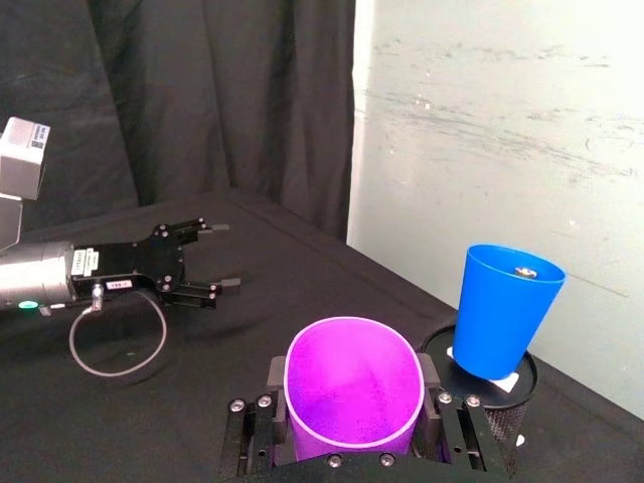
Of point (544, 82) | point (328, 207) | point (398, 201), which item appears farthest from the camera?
point (328, 207)

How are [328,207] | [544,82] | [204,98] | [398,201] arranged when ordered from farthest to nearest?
[328,207], [398,201], [204,98], [544,82]

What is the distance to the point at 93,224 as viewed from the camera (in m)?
0.72

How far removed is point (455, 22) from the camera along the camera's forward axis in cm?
70.2

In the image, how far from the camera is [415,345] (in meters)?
0.46

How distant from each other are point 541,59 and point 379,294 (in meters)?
0.45

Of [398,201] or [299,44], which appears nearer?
[299,44]

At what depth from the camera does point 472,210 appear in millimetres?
788

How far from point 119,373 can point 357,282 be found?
0.32 metres

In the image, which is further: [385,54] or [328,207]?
[328,207]

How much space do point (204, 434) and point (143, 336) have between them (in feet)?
0.53

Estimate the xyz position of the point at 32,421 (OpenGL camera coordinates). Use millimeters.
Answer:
(-263, -163, -358)

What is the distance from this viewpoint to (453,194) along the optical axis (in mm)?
812

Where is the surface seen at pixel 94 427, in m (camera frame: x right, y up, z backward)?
(-0.205, -0.167, -0.354)

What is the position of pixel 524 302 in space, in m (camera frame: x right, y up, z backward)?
(0.126, -0.037, -0.243)

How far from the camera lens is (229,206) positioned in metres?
0.81

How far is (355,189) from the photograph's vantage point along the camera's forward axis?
1033 millimetres

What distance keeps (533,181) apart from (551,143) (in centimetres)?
6.9

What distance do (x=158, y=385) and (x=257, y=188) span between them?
60.2cm

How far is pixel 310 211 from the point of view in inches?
39.54

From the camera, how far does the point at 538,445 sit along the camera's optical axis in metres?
0.34

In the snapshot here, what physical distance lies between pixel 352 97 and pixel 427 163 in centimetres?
23.3
